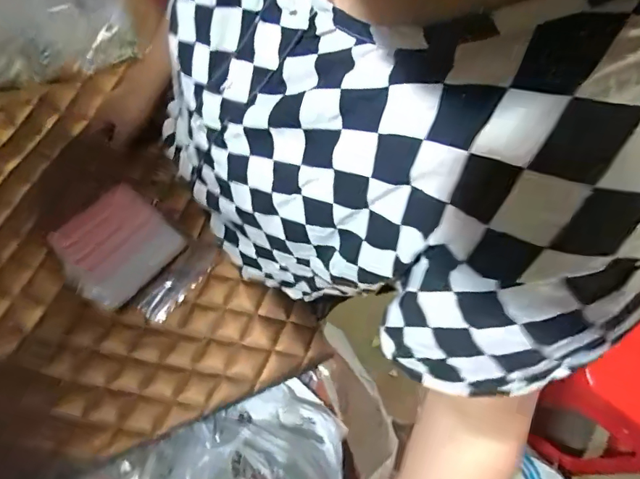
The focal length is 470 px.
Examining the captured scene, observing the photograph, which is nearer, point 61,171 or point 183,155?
point 183,155

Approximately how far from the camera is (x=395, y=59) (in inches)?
8.16

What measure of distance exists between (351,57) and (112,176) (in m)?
0.511

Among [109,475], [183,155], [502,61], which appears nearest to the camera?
[502,61]

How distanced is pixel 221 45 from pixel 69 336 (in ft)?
1.469

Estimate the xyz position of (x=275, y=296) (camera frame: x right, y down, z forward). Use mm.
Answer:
(-58, 74, 604)

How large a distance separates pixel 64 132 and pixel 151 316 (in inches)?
12.22

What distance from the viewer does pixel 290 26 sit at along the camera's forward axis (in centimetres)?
25.5

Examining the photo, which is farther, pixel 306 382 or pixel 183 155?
pixel 306 382

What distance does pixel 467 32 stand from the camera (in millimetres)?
183

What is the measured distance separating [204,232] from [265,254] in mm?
238

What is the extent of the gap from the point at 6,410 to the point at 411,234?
20.88 inches

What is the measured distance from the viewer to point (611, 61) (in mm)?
157

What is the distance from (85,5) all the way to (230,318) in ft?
1.737

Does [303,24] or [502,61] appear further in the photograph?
[303,24]

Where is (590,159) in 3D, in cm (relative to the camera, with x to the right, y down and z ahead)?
(9.4, -2.8, 16.7)

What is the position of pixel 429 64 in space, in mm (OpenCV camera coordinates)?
(45, -73, 197)

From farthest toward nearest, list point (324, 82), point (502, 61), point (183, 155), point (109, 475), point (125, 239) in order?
point (125, 239) → point (109, 475) → point (183, 155) → point (324, 82) → point (502, 61)

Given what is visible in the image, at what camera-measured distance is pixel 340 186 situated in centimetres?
26.7

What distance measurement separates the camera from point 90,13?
701mm

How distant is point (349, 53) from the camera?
0.229 m

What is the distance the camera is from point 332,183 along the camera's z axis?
10.68 inches

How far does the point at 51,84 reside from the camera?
0.686 meters
